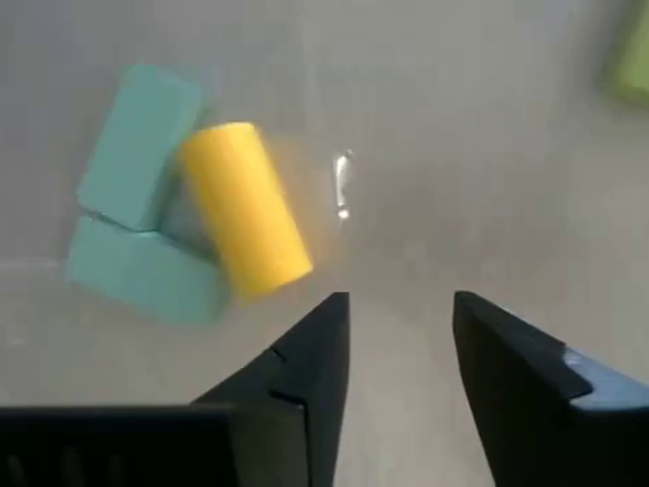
When the teal block at (127, 180) is pulled away from the yellow block at (230, 173), which side of the teal block at (127, 180) goes first, right or left? left
Going to the yellow block at (230, 173) after the teal block at (127, 180), would the gripper head left or right? right
